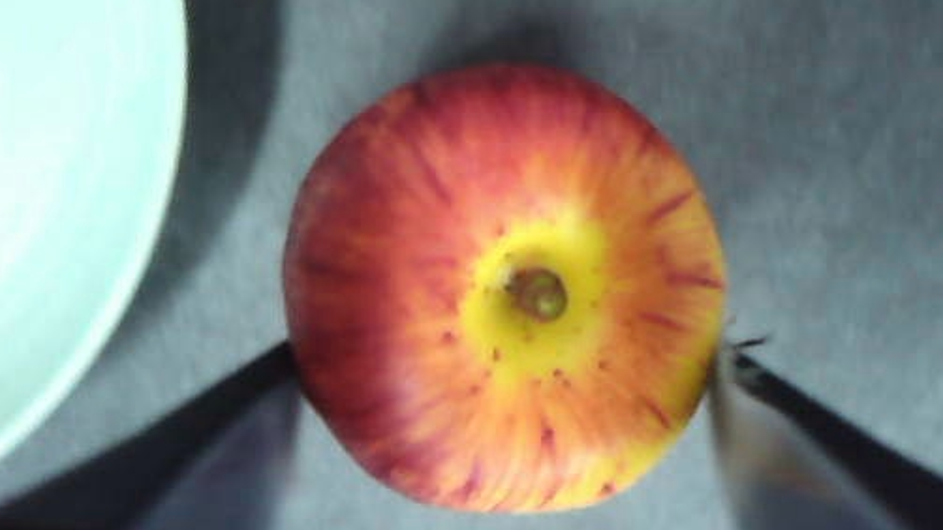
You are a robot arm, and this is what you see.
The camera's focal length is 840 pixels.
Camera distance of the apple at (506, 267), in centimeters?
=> 11.2cm
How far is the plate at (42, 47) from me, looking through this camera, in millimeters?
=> 166mm
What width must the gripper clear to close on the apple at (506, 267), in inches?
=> 2.5in
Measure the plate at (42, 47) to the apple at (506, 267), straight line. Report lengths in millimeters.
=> 113mm
